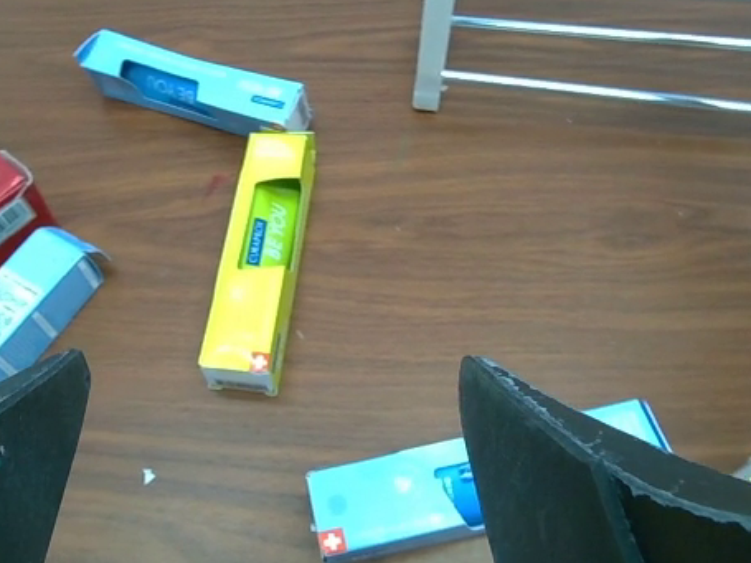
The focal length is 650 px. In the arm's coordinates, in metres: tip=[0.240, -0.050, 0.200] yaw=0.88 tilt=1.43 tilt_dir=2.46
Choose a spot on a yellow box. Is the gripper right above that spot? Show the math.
Yellow box: at (246, 335)
Going straight down, the gripper lands at: (315, 525)
Gap right in the picture ≈ -0.034 m
Gap up in the picture ≈ 0.093 m
Picture right, in the arm's axes = (cos(yaw), sin(yaw)) = (cos(0.88), sin(0.88)) = (0.637, 0.771)
Picture up, in the arm's axes = (-sin(yaw), cos(yaw)) = (-0.771, 0.637)
Move = gap right × picture right + gap up × picture up = -0.034 × (0.637, 0.771) + 0.093 × (-0.771, 0.637) = (-0.093, 0.033) m
Target = tip + move = (0.240, -0.050) + (-0.093, 0.033) = (0.147, -0.017) m
Length of the move = √((-0.093)² + 0.033²) = 0.099 m
Lined up (within 0.02 m)? 0.099 ≥ 0.02, so no
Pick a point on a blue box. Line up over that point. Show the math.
Blue box: at (33, 296)
Going straight down, the gripper lands at: (315, 525)
Gap right in the picture ≈ -0.153 m
Gap up in the picture ≈ 0.122 m
Picture right, in the arm's axes = (cos(yaw), sin(yaw)) = (cos(0.88), sin(0.88)) = (0.637, 0.771)
Picture up, in the arm's axes = (-sin(yaw), cos(yaw)) = (-0.771, 0.637)
Move = gap right × picture right + gap up × picture up = -0.153 × (0.637, 0.771) + 0.122 × (-0.771, 0.637) = (-0.192, -0.040) m
Target = tip + move = (0.240, -0.050) + (-0.192, -0.040) = (0.048, -0.090) m
Length of the move = √((-0.192)² + (-0.040)²) = 0.196 m
Lined up before moving (within 0.02 m)? 0.196 ≥ 0.02, so no
